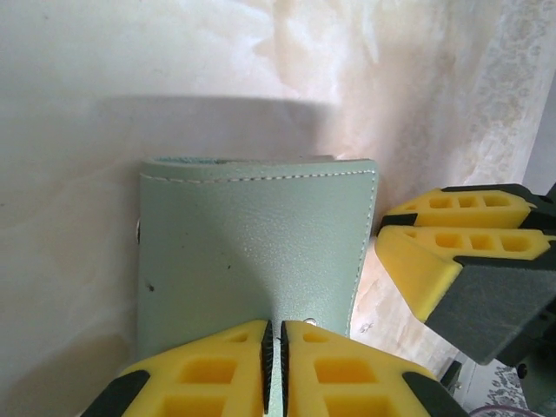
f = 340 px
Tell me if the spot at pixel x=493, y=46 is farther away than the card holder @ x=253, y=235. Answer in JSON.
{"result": true}
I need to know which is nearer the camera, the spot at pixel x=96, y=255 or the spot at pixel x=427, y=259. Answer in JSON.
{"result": "spot at pixel x=96, y=255"}
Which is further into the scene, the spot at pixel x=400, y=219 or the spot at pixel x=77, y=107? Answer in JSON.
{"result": "spot at pixel x=400, y=219"}
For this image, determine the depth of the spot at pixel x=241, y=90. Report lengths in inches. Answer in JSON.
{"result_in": 3.5}
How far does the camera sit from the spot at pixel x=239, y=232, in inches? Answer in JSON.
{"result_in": 3.0}
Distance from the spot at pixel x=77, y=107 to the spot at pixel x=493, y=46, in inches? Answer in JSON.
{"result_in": 10.4}
